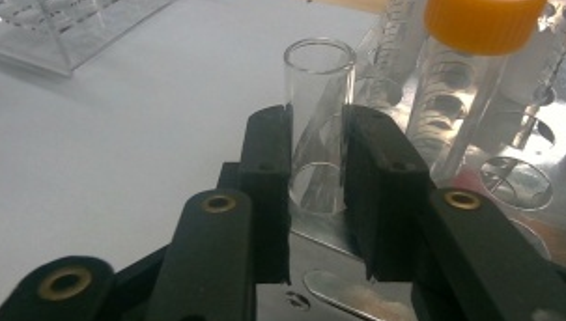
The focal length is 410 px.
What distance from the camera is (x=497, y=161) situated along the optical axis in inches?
4.54

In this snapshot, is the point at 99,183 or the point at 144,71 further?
the point at 144,71

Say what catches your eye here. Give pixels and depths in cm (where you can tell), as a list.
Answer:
- orange-capped tube [477, 53]: 7.6 cm
- clear open tube [320, 122]

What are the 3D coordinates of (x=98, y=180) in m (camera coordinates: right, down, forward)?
(-0.094, 0.010, 0.209)

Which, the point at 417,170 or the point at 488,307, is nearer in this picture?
the point at 488,307

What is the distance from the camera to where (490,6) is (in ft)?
0.229

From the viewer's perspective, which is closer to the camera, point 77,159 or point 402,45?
point 402,45

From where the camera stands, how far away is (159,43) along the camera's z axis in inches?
11.78

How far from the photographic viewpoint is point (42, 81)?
0.268m

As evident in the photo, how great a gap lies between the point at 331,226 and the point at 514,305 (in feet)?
0.153

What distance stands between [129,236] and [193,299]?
14.6cm

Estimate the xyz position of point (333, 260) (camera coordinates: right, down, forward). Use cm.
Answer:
(1.2, 2.4, 10.0)

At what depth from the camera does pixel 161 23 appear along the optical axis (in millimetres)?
321

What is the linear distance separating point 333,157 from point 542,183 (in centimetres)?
6.3

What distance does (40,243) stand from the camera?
183 mm

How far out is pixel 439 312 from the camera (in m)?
0.071

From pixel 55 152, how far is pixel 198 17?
0.533 feet

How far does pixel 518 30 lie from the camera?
0.237 ft
